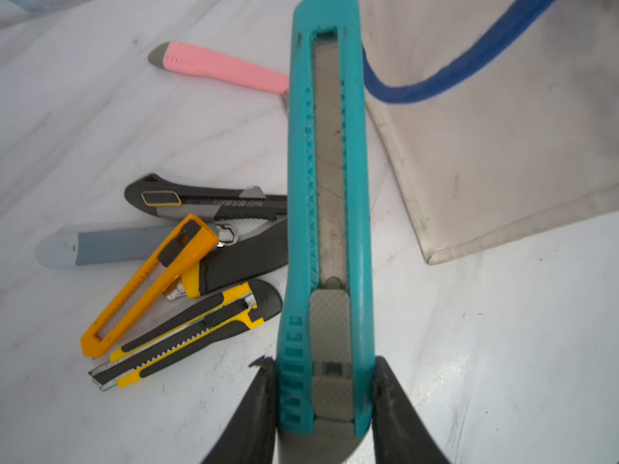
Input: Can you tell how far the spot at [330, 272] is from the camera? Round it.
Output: About 8 centimetres
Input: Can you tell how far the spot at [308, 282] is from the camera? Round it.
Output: About 8 centimetres
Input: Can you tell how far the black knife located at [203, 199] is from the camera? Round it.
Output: About 26 centimetres
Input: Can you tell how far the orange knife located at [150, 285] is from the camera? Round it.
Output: About 24 centimetres
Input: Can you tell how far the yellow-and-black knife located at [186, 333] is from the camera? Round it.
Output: About 23 centimetres
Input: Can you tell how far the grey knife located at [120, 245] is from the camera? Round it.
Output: About 25 centimetres
